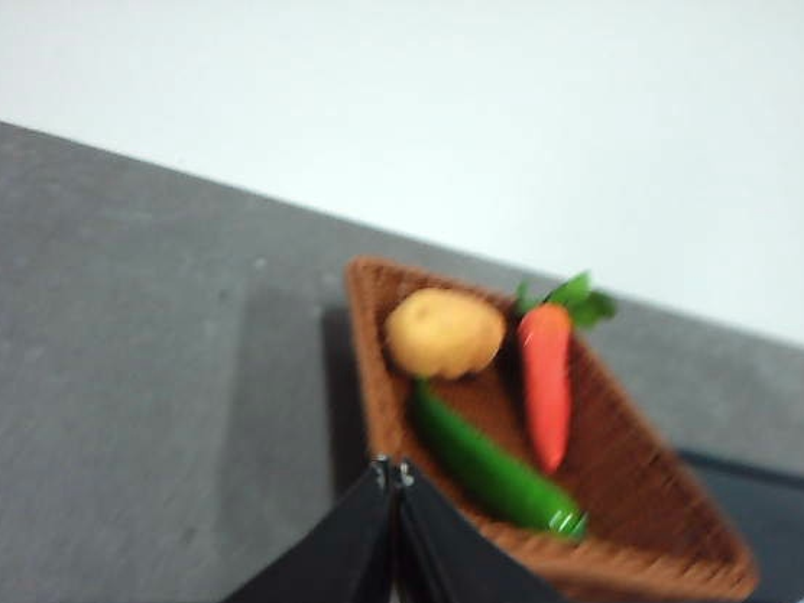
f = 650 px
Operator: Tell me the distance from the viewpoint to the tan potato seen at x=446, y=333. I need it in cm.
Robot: 44.3 cm
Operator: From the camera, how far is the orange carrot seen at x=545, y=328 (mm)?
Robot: 489 mm
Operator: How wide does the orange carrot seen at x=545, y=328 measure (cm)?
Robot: 3.1 cm
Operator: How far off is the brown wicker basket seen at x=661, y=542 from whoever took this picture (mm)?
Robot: 358 mm
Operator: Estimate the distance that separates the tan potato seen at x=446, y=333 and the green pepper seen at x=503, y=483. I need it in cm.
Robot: 12.8 cm
